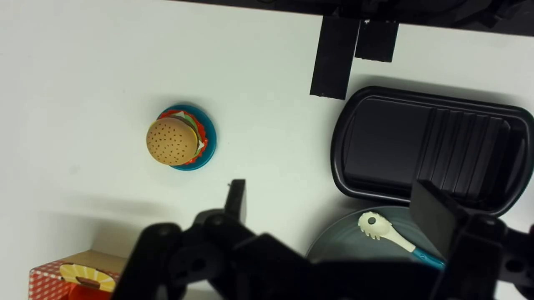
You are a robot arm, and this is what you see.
Q: Is there more horizontal room between the toy burger and the right edge of the photo than between it and the left edge?
A: Yes
Q: Turning the picture 90 degrees clockwise into portrait, which half would hold the toy burger, the top or bottom?
A: Top
Q: If the black tray at (453,142) were pushed sideways toward the image's middle, would it go left or right?
A: Left
